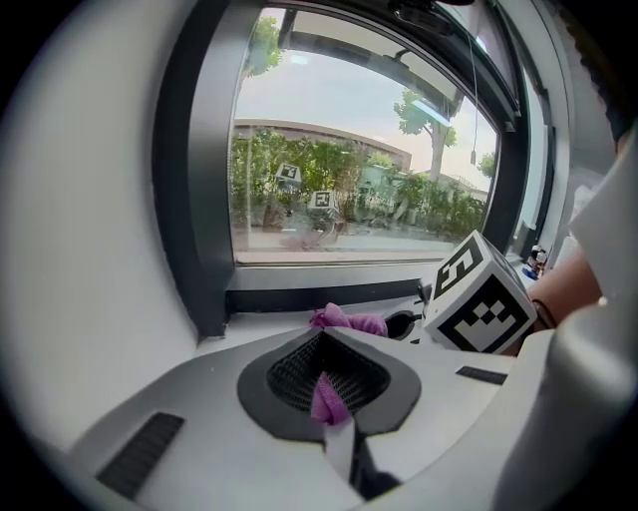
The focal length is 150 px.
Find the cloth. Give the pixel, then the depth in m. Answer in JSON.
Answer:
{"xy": [350, 321], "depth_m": 0.177}

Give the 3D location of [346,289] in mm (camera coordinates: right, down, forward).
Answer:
(48, 64, 265)

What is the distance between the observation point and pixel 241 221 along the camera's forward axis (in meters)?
0.258

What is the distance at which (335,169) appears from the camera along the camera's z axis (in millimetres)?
268

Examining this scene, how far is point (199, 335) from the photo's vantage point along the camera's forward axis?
0.571 feet

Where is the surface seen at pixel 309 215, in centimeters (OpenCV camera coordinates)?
(-2.1, -7.9, 29.6)

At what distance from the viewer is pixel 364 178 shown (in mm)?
287

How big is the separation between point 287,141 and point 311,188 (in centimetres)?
9.7

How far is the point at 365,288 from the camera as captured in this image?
27.5 cm

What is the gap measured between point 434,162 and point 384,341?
445mm

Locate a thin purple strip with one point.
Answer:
(327,396)

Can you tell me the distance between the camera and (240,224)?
0.258m

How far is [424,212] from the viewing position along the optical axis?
13.88 inches

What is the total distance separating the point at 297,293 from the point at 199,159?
0.223m

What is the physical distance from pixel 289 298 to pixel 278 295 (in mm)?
19

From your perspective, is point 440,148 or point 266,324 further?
point 440,148

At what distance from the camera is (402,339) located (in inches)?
5.18

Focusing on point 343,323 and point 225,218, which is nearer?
point 343,323

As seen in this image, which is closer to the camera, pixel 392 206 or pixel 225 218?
pixel 225 218
